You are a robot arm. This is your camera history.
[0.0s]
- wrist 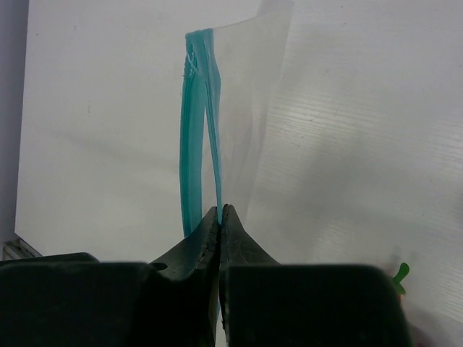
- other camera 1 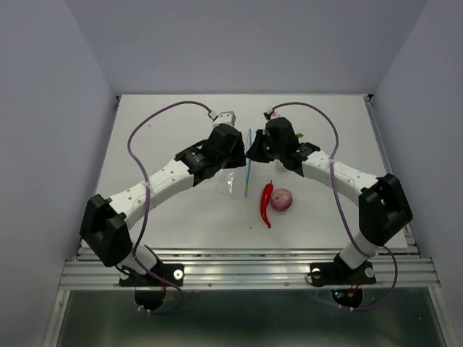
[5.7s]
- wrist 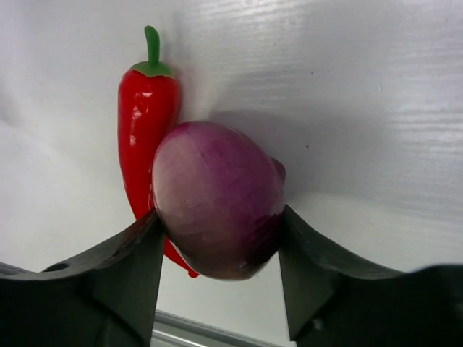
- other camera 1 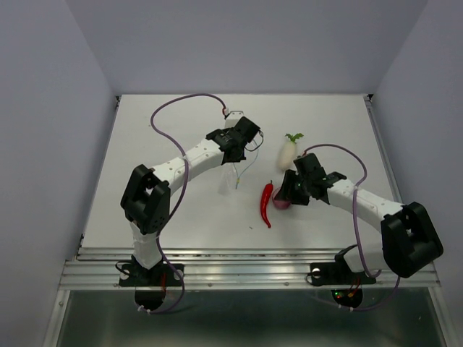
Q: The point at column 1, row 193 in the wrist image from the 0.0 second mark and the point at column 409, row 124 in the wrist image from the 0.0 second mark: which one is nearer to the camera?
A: the point at column 409, row 124 in the wrist image from the 0.0 second mark
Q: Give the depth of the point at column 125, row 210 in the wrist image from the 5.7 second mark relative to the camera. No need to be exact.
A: approx. 0.23 m
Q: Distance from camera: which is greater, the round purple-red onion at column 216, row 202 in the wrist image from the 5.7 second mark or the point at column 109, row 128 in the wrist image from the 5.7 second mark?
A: the point at column 109, row 128 in the wrist image from the 5.7 second mark
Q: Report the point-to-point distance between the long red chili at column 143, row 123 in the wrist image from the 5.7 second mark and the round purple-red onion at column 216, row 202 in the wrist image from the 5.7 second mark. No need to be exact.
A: approx. 0.07 m
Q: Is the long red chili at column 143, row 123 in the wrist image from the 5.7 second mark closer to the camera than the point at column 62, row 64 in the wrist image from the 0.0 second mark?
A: yes
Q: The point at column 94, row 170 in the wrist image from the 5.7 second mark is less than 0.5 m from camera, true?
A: yes
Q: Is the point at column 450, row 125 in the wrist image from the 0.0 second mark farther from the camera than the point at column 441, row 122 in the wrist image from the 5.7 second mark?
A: yes
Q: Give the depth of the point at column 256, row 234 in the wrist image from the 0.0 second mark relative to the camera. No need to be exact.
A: approx. 0.30 m
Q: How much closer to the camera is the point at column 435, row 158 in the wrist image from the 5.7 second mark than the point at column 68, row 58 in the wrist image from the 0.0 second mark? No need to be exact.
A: 0.32 m
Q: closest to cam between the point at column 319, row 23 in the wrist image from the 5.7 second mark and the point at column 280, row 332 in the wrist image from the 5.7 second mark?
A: the point at column 319, row 23 in the wrist image from the 5.7 second mark
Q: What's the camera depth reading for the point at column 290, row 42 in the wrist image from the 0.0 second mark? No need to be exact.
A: approx. 0.26 m
